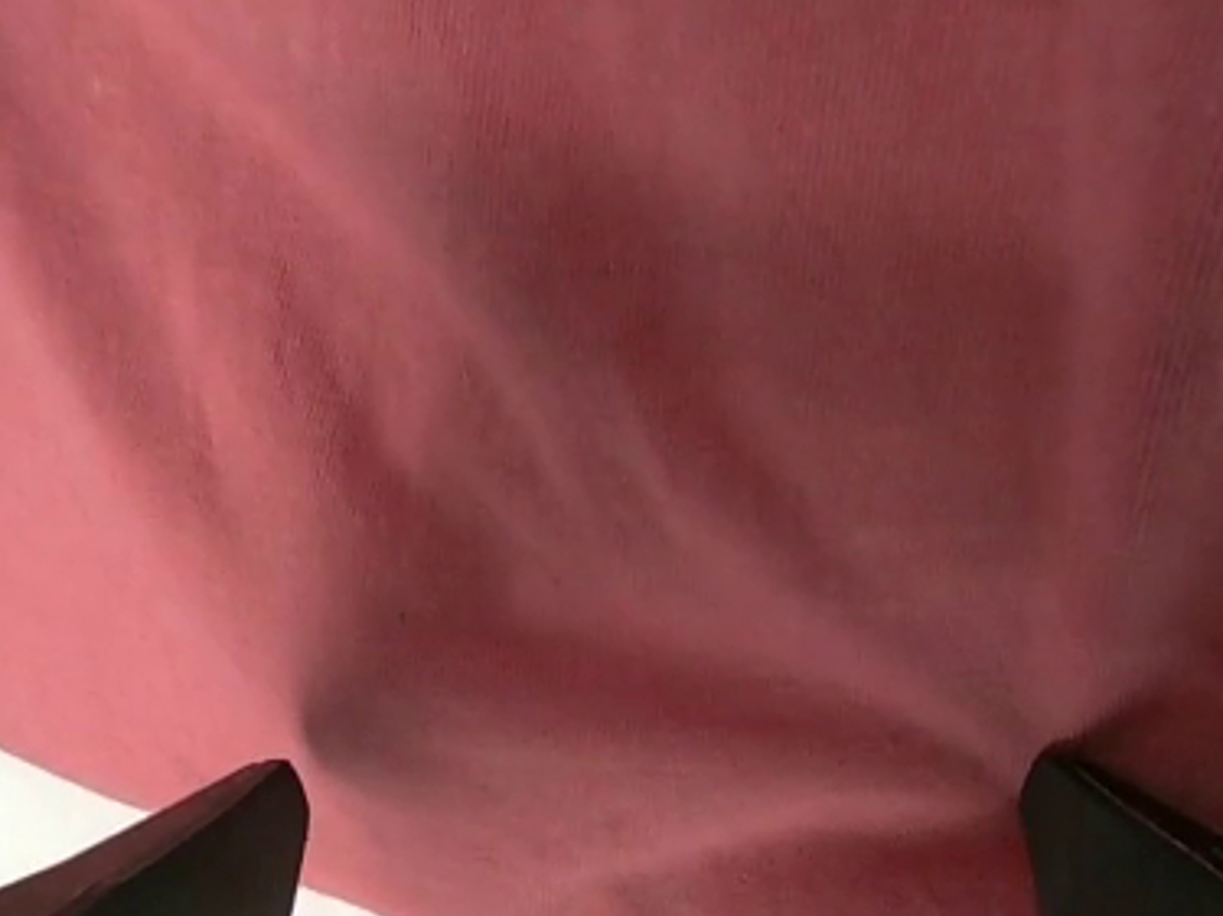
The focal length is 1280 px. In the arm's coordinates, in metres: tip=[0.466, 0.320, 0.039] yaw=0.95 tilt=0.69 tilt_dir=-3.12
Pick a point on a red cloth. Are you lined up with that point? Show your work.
Red cloth: pixel (650, 356)
Going straight down, the gripper lands at: (699, 758)
Gap right in the image: about -0.003 m
Gap up in the image: about 0.049 m
Image right, in the arm's axes = (cos(yaw), sin(yaw)) = (cos(0.95), sin(0.95)) = (0.582, 0.813)
Image up, in the arm's axes = (-sin(yaw), cos(yaw)) = (-0.813, 0.582)
Move = gap right * image right + gap up * image up = -0.003 * (0.582, 0.813) + 0.049 * (-0.813, 0.582) = (-0.042, 0.026) m
Goal = tip + move = (0.466, 0.320) + (-0.042, 0.026) = (0.424, 0.346) m
Distance to move = sqrt((-0.042)^2 + 0.026^2) = 0.049 m
Lined up (within 0.02 m)? 0.049 >= 0.02, so no
